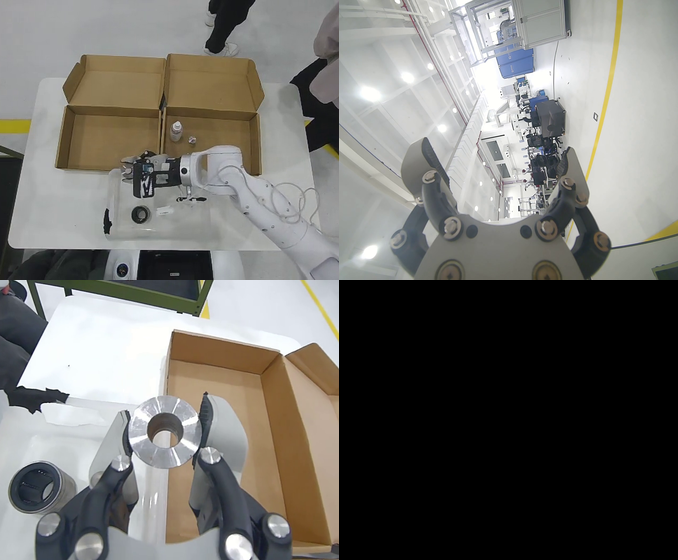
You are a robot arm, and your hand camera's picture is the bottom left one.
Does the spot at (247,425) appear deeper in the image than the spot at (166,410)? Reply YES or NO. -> YES
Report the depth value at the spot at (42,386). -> Somewhere near 32.9 centimeters.
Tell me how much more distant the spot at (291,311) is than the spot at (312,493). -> 150.7 centimeters.
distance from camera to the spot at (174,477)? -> 29.7 centimeters from the camera.
